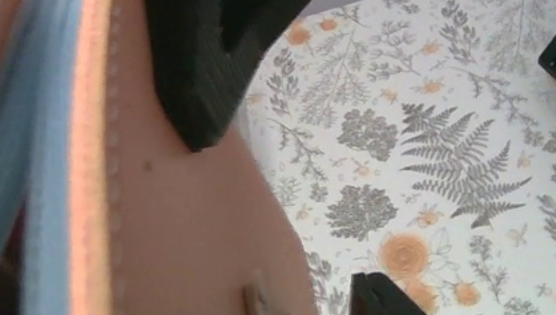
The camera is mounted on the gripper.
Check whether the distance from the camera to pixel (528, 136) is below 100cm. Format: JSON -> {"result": true}
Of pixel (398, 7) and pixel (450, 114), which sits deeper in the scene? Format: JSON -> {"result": "pixel (398, 7)"}
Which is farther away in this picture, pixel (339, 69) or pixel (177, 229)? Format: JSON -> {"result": "pixel (339, 69)"}
